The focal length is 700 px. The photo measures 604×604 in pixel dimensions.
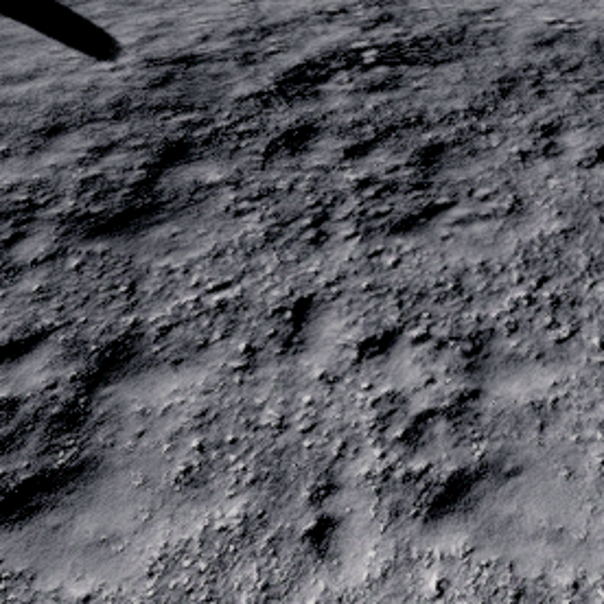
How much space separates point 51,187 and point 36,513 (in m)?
5.26

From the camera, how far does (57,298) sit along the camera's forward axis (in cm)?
886

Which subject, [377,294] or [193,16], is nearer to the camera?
[377,294]

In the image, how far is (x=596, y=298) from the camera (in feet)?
28.3

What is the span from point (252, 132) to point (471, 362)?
18.6 ft

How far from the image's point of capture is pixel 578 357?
7.98 meters

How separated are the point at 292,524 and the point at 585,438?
3.08 meters

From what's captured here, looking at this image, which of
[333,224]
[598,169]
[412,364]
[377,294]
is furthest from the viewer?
[598,169]

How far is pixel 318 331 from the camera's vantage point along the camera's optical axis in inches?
330

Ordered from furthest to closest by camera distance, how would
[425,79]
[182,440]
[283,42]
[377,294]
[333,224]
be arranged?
[283,42], [425,79], [333,224], [377,294], [182,440]

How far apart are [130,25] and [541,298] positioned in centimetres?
1057

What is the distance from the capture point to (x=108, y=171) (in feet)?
35.2

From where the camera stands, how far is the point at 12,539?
6733mm

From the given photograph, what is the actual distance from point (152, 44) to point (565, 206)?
877cm

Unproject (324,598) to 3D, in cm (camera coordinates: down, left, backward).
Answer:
(243, -21, -625)

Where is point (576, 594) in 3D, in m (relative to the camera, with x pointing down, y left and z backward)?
(2.42, -2.33, -6.16)

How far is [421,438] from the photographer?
732cm

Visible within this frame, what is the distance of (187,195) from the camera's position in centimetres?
1027

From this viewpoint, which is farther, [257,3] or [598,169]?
[257,3]

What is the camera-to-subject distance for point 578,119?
1168 centimetres

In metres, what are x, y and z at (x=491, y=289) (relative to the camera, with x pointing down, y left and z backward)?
(-0.20, -2.40, -8.78)

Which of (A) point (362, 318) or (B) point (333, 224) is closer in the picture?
(A) point (362, 318)

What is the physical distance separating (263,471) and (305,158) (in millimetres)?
5479
